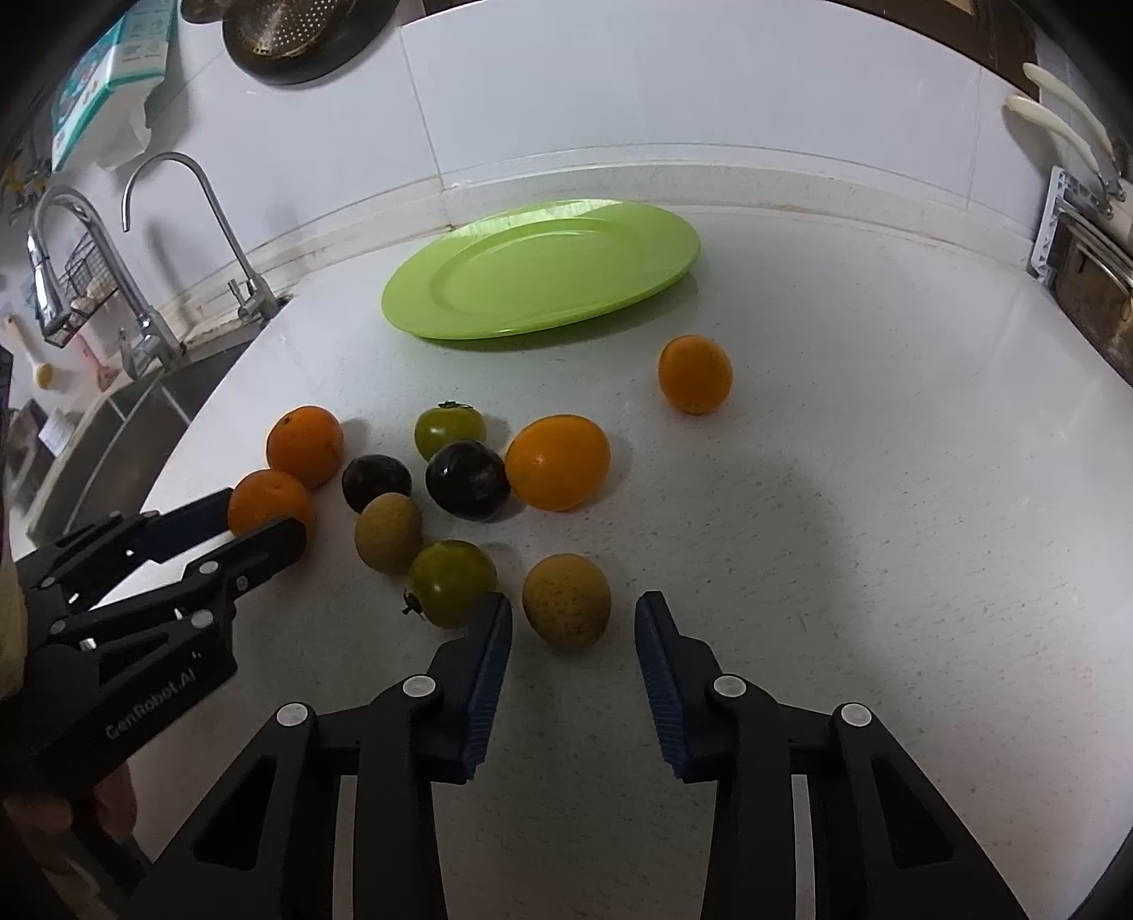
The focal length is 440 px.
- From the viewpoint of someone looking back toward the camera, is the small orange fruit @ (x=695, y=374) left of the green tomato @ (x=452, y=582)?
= yes
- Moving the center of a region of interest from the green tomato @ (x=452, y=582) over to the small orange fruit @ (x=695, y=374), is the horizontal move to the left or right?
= right
